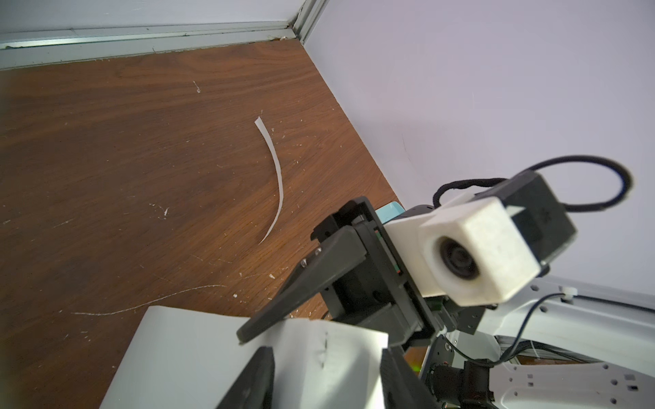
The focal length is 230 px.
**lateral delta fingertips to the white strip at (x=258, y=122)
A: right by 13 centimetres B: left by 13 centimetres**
B: left by 13 centimetres

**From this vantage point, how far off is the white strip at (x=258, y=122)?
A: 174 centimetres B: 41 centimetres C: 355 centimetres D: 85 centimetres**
B: 41 centimetres

